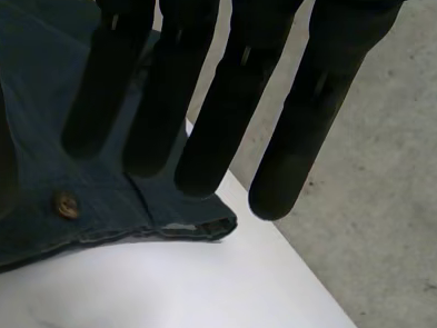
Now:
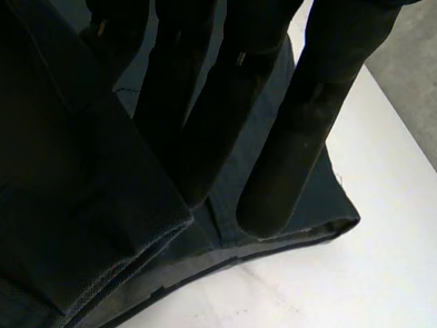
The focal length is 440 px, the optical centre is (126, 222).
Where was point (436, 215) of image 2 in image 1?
[277, 258]
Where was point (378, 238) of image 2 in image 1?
[230, 287]
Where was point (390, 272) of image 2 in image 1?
[248, 322]
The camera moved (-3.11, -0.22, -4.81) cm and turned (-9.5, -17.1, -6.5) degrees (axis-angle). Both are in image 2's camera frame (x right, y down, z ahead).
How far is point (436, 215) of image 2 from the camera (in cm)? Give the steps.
Same point in image 1: (277, 258)
Lens distortion: too large to triangulate
Depth by eye: about 52.7 cm
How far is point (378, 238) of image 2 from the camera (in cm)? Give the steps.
Same point in image 1: (230, 287)
Lens distortion: small
With the camera's turn undone = (230, 287) rotated by (9.5, 17.1, 6.5) degrees = (376, 237)
Parallax in x = 376 - 378 = -2 px, too small to triangulate
Depth by eye: about 39.3 cm
